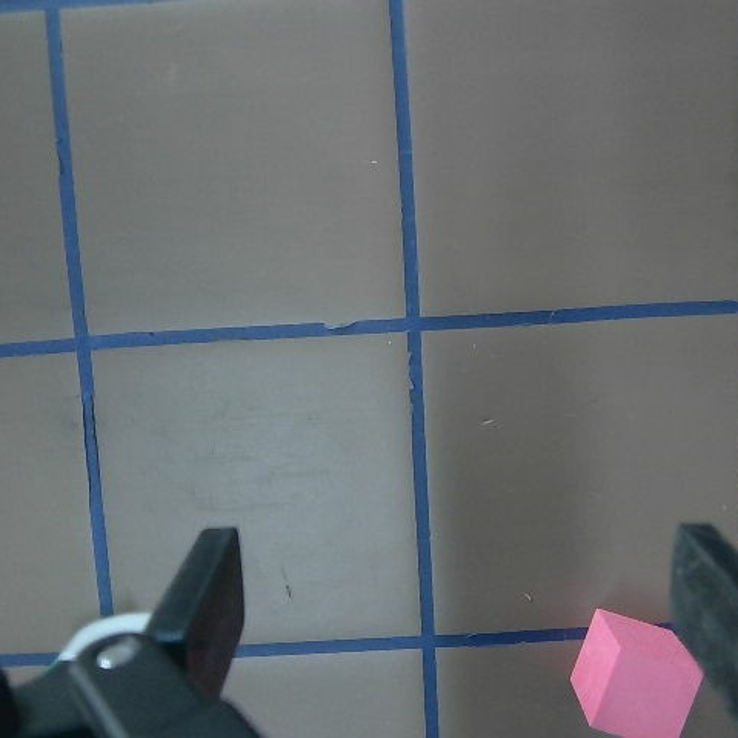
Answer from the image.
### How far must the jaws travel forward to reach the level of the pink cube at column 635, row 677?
265 mm

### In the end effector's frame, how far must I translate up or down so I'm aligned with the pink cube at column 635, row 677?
down: 219 mm

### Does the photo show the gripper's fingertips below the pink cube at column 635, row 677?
no

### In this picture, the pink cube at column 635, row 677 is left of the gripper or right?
right

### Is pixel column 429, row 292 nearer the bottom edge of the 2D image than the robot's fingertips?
no

